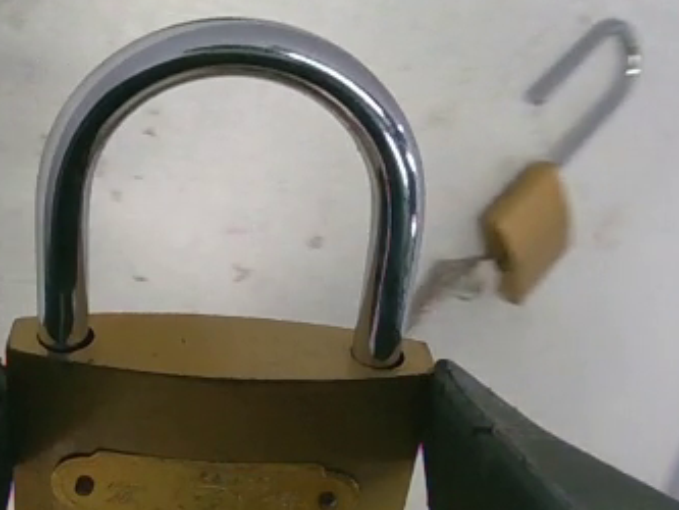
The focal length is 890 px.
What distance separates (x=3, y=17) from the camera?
232 millimetres

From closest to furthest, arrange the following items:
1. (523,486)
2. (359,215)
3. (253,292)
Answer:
(523,486), (253,292), (359,215)

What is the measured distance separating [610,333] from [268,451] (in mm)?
462

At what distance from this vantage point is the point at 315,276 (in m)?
0.356

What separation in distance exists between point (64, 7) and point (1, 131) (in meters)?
0.039

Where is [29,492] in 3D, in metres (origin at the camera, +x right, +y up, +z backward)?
(-0.052, -0.040, -0.143)

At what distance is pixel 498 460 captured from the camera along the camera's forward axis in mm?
100

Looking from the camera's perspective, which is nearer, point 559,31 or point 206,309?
point 206,309

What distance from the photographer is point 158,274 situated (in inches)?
11.76

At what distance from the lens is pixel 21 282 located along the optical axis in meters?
0.263

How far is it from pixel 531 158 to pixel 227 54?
1.071 ft

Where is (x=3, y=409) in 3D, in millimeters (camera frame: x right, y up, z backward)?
(-51, -23, -128)

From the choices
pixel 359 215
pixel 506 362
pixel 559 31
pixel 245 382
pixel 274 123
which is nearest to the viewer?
pixel 245 382

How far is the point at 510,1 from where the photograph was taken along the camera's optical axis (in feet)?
1.263

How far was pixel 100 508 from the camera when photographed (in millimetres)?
144

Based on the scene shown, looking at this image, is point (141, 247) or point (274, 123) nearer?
point (141, 247)

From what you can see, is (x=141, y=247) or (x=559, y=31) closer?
(x=141, y=247)

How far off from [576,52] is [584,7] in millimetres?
21

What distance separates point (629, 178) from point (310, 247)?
24.2cm

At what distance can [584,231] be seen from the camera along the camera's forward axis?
0.498 metres

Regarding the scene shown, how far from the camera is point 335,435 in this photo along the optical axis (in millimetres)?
143

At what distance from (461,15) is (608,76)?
127 millimetres

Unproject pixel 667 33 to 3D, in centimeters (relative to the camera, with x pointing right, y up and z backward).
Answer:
(17.1, 11.6, -48.7)
